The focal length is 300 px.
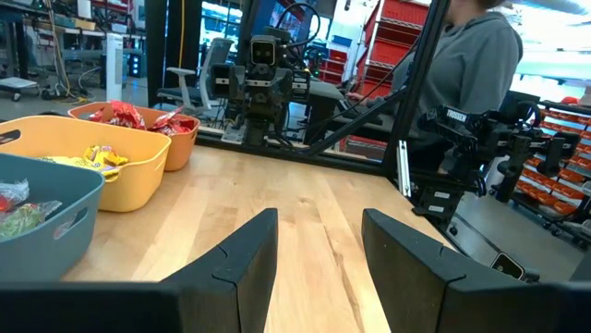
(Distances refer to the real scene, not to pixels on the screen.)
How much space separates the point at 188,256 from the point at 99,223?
0.128 m

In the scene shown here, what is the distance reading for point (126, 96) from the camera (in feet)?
12.672

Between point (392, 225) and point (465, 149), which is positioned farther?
point (465, 149)

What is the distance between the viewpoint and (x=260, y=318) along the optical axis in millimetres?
81

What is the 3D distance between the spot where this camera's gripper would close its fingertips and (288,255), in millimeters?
303

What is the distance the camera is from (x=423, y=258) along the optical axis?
68 millimetres

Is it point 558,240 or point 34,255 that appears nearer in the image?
point 34,255

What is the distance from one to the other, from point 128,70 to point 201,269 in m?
5.517

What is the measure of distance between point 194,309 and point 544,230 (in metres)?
4.167

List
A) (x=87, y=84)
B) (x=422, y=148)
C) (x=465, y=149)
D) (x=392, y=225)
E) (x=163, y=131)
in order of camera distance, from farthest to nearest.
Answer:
(x=87, y=84), (x=422, y=148), (x=465, y=149), (x=163, y=131), (x=392, y=225)

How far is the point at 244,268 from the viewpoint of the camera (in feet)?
0.211

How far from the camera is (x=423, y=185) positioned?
0.842 m

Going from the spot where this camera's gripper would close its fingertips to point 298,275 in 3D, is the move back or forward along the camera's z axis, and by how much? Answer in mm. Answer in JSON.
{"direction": "forward", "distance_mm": 255}

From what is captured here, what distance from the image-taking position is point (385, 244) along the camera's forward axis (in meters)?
0.089

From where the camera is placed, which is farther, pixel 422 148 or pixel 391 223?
pixel 422 148

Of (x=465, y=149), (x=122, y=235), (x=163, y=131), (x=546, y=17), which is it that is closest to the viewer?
(x=122, y=235)

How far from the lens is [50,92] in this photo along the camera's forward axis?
3588 millimetres

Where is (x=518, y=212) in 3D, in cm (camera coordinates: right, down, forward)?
(264.5, 51.3, 355.1)

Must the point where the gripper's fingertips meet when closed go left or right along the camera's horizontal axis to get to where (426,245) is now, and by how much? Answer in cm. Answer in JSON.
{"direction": "right", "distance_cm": 2.2}

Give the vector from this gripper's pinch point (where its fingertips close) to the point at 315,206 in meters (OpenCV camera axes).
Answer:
(0.022, 0.049, 0.443)

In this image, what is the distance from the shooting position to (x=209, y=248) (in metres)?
0.376

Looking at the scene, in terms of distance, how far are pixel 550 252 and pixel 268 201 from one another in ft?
10.775

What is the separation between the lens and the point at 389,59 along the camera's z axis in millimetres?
2570

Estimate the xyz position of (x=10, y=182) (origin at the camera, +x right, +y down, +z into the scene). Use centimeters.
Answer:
(-31.2, 1.4, 32.2)

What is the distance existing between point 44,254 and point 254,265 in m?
0.267

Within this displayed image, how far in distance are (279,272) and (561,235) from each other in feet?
12.889

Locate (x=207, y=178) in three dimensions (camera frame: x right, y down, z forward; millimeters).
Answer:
(-171, 18, 564)
